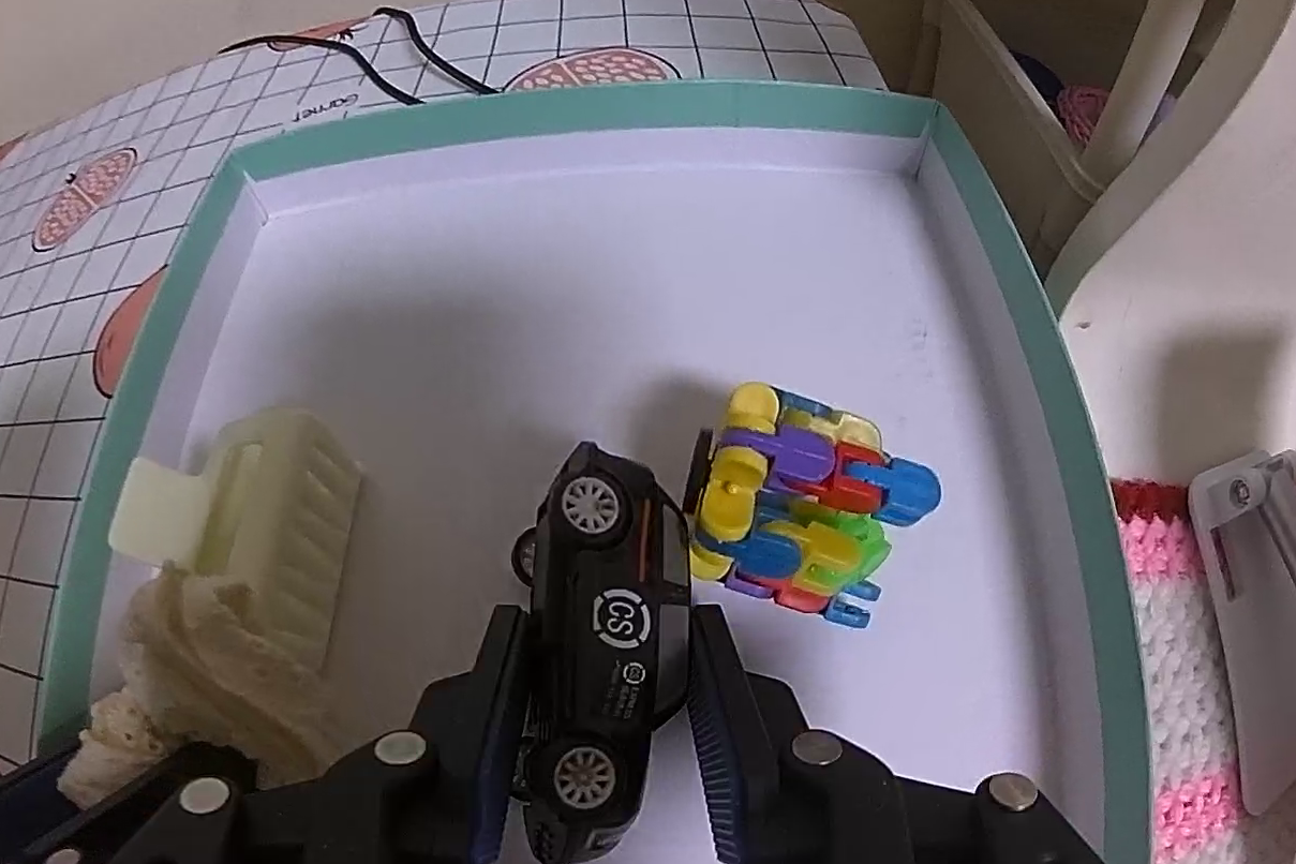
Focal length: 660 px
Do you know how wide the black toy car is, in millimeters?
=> 24 mm.
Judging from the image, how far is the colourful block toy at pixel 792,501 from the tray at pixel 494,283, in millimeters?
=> 105 mm.
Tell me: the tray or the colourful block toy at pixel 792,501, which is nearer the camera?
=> The colourful block toy.
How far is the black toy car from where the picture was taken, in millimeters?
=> 107 mm.
